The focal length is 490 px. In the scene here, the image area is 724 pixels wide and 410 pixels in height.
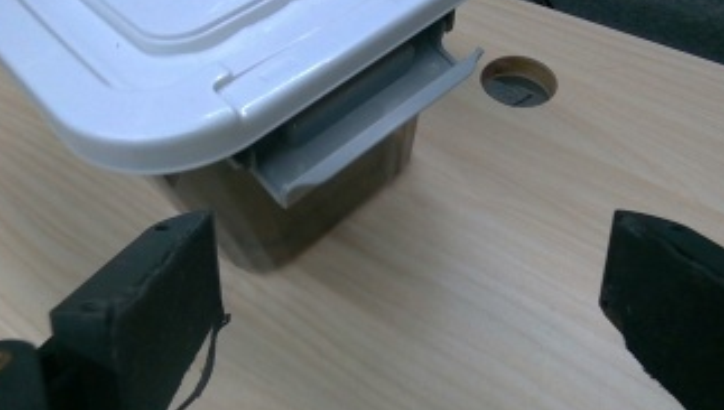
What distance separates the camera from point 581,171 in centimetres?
27.8

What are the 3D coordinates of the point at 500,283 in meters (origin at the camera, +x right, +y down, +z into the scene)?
(0.070, 0.039, 0.243)

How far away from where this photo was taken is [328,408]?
0.707 ft

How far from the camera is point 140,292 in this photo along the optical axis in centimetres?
6.8

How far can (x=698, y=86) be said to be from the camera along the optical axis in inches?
12.22

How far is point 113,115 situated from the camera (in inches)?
5.33

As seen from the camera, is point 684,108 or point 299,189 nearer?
point 299,189

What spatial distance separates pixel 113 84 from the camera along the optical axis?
14.4 centimetres

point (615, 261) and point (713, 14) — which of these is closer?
point (615, 261)

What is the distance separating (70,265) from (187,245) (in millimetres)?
224

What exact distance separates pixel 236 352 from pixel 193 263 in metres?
0.16

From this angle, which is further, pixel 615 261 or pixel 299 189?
pixel 299 189

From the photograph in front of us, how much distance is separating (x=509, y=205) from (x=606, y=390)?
0.10m

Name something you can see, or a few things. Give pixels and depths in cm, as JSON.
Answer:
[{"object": "box", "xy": [198, 57], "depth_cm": 15.4}]

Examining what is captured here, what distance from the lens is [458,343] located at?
0.748 feet

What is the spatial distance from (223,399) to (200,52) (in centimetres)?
15.2

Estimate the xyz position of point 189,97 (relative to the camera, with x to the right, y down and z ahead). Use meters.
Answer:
(-0.048, -0.030, 0.137)

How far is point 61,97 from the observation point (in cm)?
14.1
